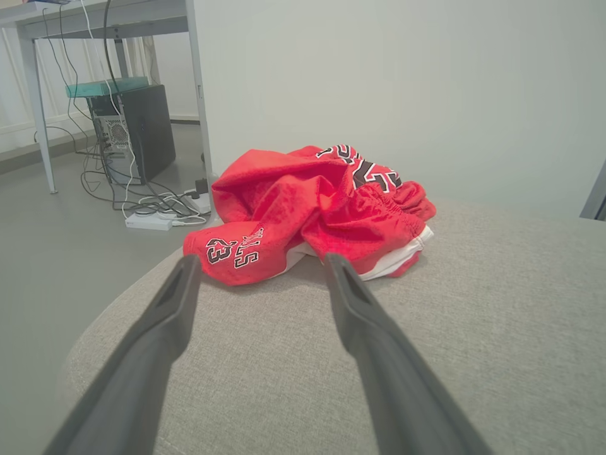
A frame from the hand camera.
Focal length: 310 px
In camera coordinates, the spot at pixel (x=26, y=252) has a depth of 988mm.
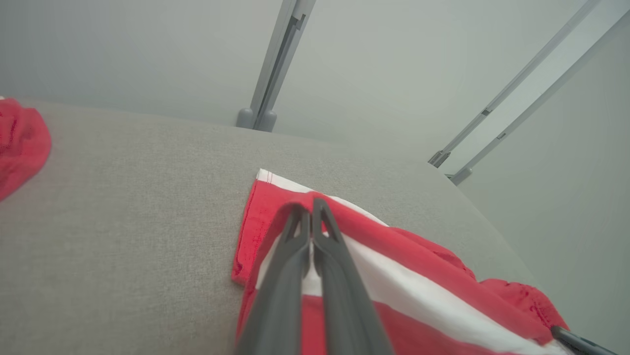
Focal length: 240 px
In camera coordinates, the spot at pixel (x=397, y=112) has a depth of 916mm.
